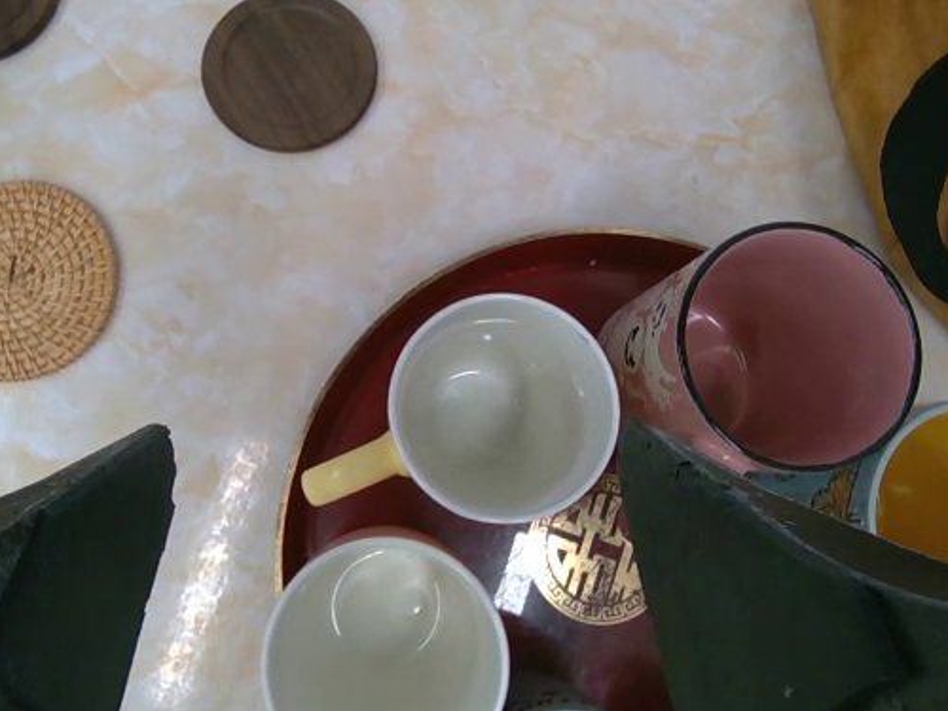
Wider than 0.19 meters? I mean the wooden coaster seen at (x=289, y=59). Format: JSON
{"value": false}
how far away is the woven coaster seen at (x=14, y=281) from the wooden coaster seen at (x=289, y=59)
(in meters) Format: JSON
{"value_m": 0.176}
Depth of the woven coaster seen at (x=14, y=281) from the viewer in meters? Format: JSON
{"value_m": 0.358}
